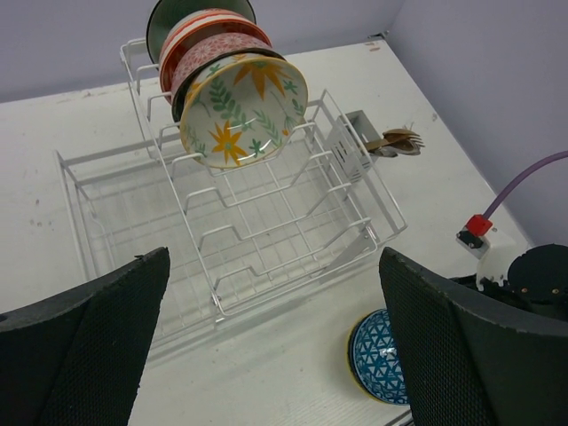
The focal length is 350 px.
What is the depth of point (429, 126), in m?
0.752
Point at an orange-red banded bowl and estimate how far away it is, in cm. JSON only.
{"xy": [204, 21], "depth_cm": 28.7}
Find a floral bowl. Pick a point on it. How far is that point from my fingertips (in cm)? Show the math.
Where the fingertips would meet: at (270, 272), depth ≈ 14.8 cm
Floral bowl: at (240, 111), depth ≈ 35.4 cm
Ahead = object depth - fingertip depth = 35.4 - 14.8 = 20.6 cm
Right of the fingertips ≈ -4.3 cm
Down from the fingertips ≈ -13.1 cm
Straight-line distance = √(ahead² + right² + down²) = √(20.6² + (-4.3)² + (-13.1)²) = 24.8 cm
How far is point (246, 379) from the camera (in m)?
0.474
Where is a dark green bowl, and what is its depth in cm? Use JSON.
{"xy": [164, 18], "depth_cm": 30.5}
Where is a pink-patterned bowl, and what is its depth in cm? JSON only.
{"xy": [217, 49], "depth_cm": 27.3}
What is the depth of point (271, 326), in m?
0.510
